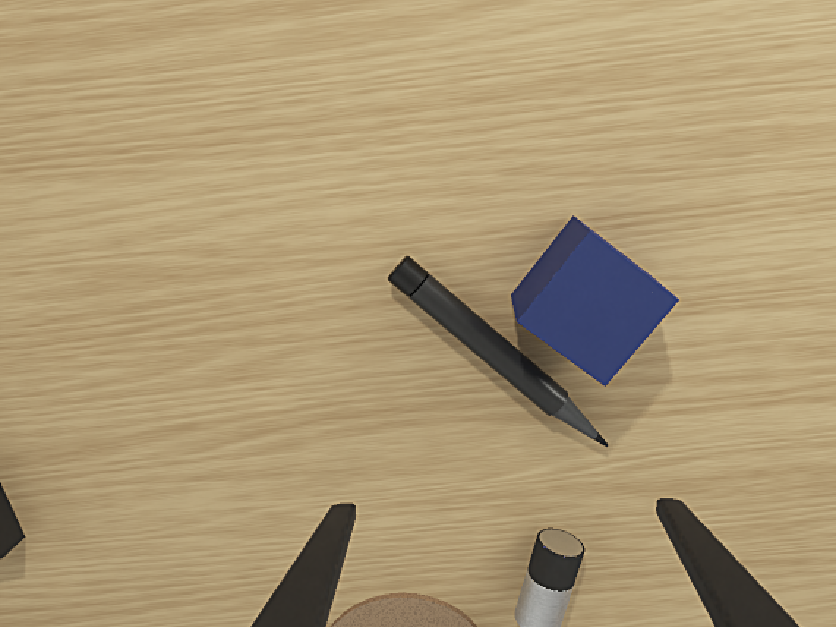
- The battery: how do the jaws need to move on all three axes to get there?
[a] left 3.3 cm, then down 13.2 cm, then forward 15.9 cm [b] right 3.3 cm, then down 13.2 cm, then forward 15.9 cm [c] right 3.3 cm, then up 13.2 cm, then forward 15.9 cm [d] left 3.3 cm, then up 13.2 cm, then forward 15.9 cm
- b
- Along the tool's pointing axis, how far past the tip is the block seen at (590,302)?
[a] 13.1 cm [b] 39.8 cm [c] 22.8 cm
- a
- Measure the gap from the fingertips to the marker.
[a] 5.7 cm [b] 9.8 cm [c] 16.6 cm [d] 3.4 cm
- c
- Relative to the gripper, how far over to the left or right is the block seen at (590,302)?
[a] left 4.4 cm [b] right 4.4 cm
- b
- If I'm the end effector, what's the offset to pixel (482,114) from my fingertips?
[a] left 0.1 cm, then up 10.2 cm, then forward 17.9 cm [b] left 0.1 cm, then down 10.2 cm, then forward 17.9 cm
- a
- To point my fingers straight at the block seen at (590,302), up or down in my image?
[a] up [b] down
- a
